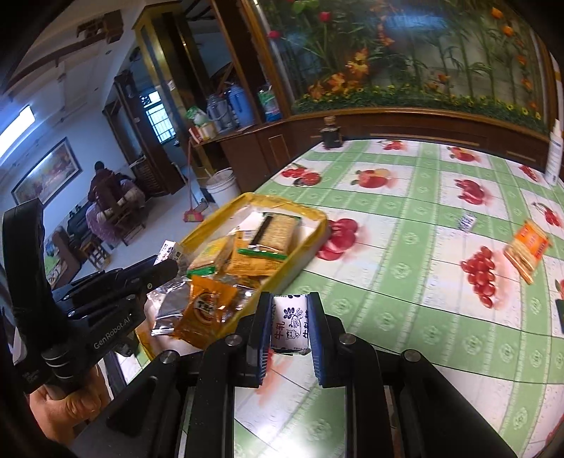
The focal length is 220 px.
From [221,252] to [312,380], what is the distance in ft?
0.681

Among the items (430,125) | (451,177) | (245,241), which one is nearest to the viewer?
(245,241)

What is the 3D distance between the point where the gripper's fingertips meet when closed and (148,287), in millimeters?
114

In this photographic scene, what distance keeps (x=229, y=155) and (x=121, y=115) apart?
3.644 m

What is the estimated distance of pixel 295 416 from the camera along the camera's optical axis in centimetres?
14.8

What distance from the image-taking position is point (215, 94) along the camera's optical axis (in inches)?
55.15

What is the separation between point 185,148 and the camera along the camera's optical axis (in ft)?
6.596

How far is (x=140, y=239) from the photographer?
245.2 centimetres

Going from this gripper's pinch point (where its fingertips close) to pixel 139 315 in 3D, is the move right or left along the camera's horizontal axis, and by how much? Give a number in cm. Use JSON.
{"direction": "left", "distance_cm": 9.6}

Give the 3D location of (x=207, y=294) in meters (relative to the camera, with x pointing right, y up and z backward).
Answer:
(-0.096, -0.061, -0.242)

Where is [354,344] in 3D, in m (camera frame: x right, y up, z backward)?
(0.025, -0.038, -0.072)

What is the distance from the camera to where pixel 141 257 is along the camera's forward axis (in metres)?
2.049

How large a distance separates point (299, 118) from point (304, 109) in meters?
0.087

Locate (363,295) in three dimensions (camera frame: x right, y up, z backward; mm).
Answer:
(84, -58, -225)

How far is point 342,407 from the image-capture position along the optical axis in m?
0.144

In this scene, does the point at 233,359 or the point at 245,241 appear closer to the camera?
the point at 233,359

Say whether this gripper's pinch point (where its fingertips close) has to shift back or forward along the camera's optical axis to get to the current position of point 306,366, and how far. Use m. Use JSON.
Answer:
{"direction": "forward", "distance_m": 0.056}

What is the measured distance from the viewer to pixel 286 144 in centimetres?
144.5

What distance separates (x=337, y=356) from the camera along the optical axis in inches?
2.78

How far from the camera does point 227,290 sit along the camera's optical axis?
24.1cm

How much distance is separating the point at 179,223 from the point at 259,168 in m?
1.353

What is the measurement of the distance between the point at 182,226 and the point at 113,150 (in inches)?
130.82

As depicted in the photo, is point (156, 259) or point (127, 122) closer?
point (156, 259)

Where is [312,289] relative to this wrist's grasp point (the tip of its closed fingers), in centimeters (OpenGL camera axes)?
(2.8, -1.9, -12.4)

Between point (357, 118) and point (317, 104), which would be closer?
point (357, 118)

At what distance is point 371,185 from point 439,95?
1.015 m

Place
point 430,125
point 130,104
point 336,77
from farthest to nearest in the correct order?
point 130,104 → point 336,77 → point 430,125
